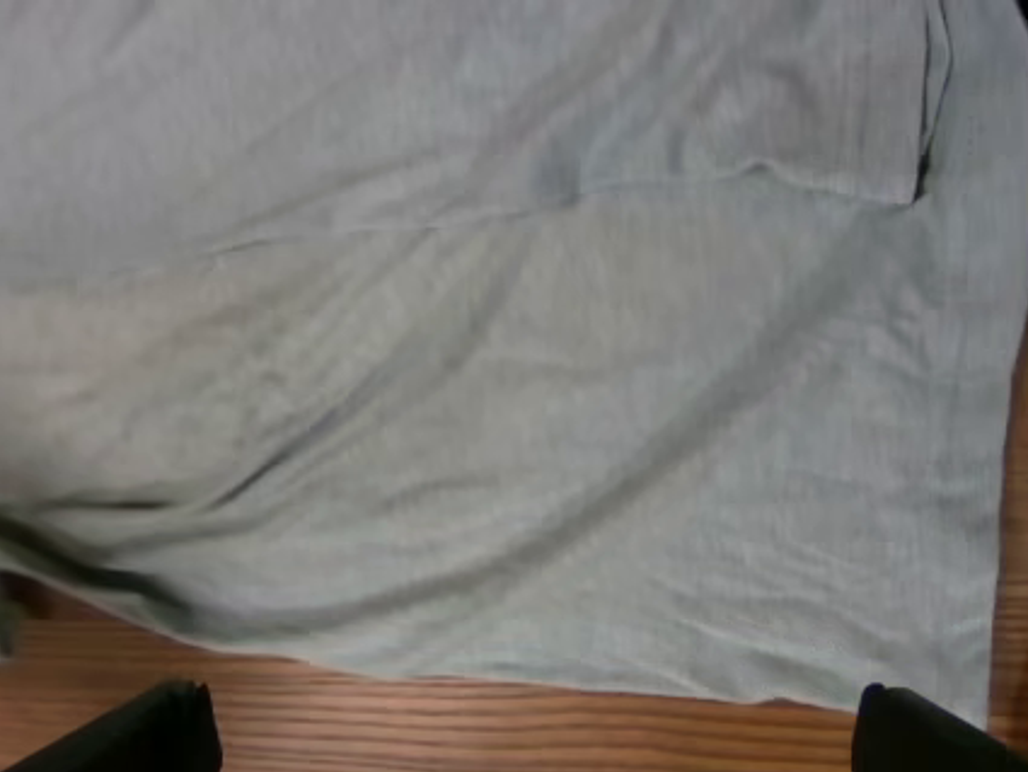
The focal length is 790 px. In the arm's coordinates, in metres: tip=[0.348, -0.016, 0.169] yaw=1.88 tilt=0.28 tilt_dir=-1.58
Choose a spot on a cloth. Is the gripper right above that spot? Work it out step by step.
Cloth: at (441, 340)
Where the gripper would land: (684, 363)
Gap right in the image ≈ -0.087 m
Gap up in the image ≈ 0.001 m
Image right, in the arm's axes = (cos(yaw), sin(yaw)) = (cos(1.88), sin(1.88)) = (-0.304, 0.953)
Image up, in the arm's axes = (-sin(yaw), cos(yaw)) = (-0.953, -0.304)
Move = gap right × image right + gap up × image up = -0.087 × (-0.304, 0.953) + 0.001 × (-0.953, -0.304) = (0.025, -0.083) m
New position = tip + move = (0.348, -0.016) + (0.025, -0.083) = (0.373, -0.099) m
Distance to move = √(0.025² + (-0.083)²) = 0.087 m
Lined up (within 0.02 m)? 0.087 ≥ 0.02, so no
